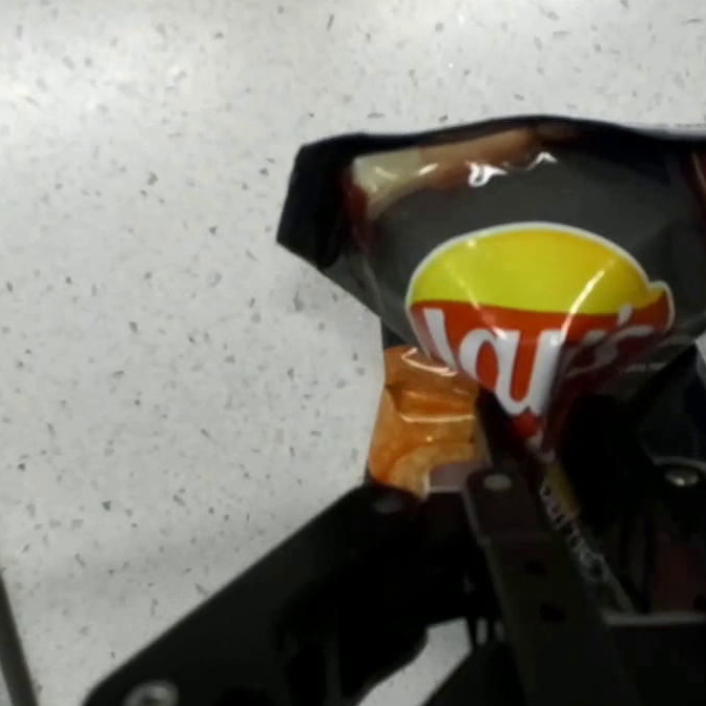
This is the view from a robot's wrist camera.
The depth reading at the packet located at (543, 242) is 5 inches.
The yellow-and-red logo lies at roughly 5 inches from the camera.
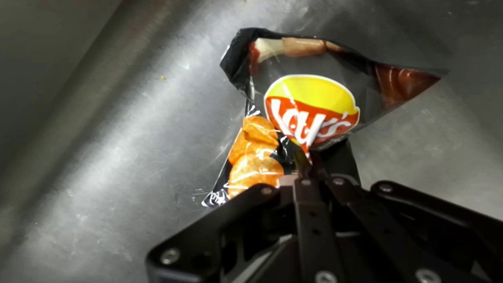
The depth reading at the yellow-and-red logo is 6 inches.
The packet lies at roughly 6 inches from the camera.
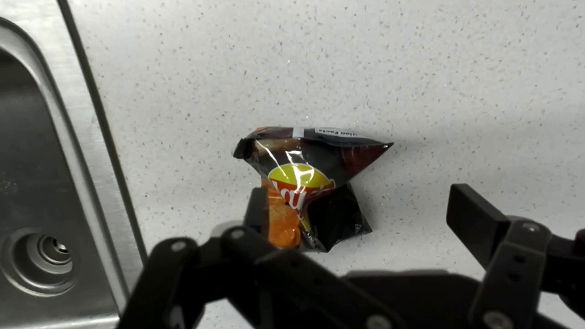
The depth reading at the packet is 10 inches.
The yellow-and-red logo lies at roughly 10 inches from the camera.
